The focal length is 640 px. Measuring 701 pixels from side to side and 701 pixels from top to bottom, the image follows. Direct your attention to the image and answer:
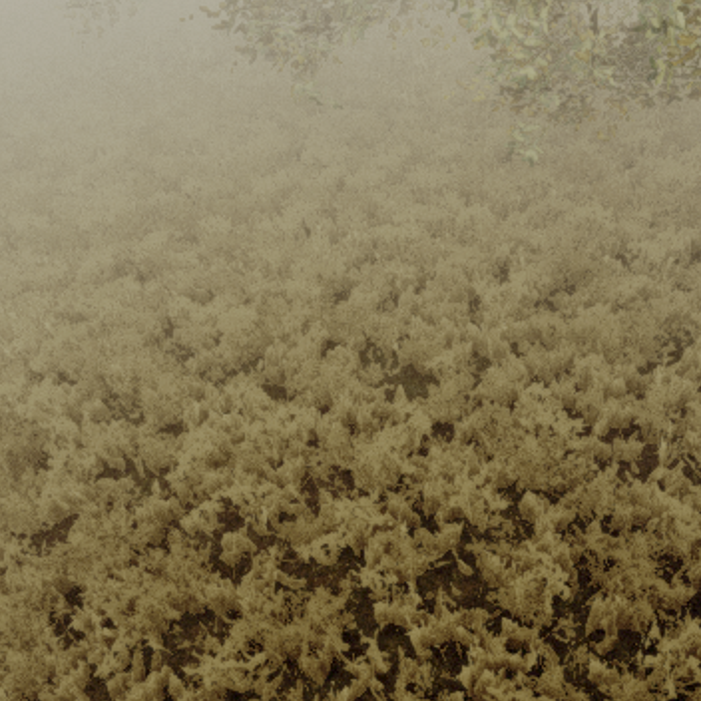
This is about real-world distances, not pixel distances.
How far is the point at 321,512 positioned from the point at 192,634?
1475 mm

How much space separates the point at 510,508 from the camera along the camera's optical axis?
6088mm

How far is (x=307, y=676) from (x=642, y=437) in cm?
398

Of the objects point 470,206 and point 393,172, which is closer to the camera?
point 470,206

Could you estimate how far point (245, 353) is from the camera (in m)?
7.79

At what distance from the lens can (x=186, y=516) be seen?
6.49 metres

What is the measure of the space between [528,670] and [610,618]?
0.85 m

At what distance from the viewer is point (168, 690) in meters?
5.06

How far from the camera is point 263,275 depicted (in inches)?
364

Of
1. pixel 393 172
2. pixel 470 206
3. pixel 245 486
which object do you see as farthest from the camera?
pixel 393 172

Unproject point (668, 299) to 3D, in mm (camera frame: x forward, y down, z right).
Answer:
(7616, -629, 3894)

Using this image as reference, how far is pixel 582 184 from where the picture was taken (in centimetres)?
992

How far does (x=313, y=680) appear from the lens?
5.04 metres

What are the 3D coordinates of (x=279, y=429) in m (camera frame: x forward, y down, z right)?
(6.55, 0.79, -0.70)

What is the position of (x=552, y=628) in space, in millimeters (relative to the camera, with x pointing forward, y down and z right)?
(5233, 2252, 1658)

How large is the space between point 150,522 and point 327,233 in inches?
202

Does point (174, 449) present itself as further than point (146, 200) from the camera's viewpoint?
No

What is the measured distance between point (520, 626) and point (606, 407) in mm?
2411

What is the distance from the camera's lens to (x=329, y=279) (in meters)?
8.66

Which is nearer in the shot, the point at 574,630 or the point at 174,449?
the point at 574,630

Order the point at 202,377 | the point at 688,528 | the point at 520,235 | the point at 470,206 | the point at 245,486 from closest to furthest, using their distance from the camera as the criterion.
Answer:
the point at 688,528
the point at 245,486
the point at 202,377
the point at 520,235
the point at 470,206

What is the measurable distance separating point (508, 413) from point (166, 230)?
20.7ft

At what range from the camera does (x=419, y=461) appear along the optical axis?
6385 mm
